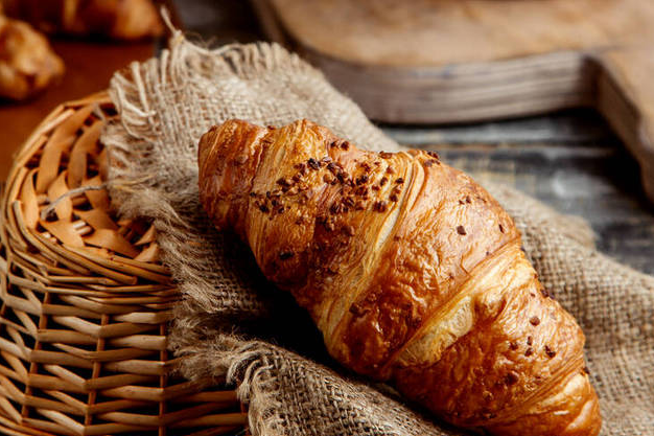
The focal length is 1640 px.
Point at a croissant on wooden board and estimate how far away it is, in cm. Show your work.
Location: (409, 279)
Endpoints: (217, 125), (597, 433)
Apparent size = √((597 − 217)² + (433 − 125)²) = 489 px
Real size ≈ 14.0 cm
Distance from the camera = focal length × real size / apparent size = 1640 × 14.0 / 489 = 47.0 cm
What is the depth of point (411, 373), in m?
0.474
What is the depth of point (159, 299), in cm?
48.4
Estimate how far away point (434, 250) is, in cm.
46.7
